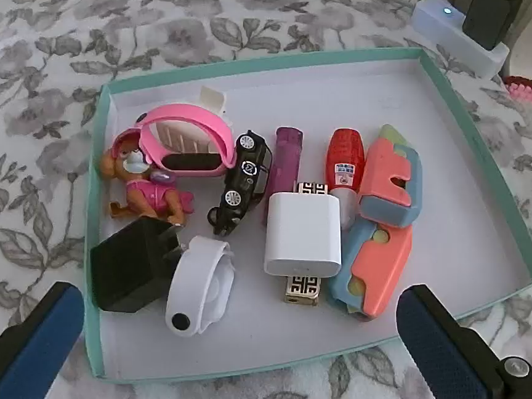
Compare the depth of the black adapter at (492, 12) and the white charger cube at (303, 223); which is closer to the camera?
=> the white charger cube
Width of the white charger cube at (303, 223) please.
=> 4.1 cm
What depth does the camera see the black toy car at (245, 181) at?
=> 23.8 cm
